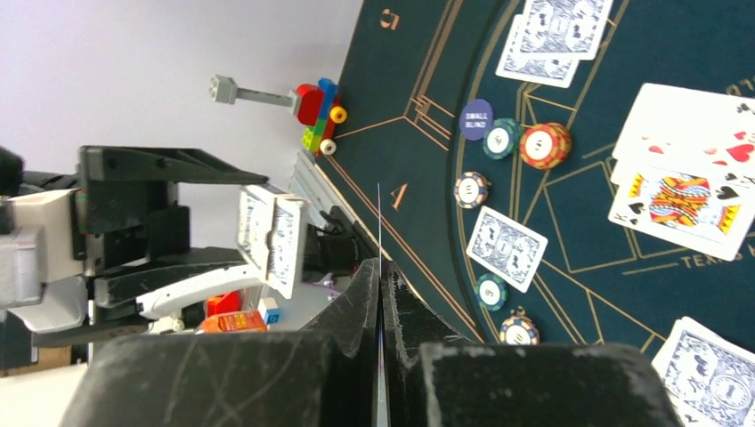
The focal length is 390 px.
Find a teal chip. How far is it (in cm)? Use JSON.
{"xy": [491, 285], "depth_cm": 42.6}
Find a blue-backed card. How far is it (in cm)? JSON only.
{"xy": [507, 246], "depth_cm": 42.0}
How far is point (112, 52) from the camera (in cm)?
57.1
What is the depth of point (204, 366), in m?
0.03
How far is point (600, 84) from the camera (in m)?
0.34
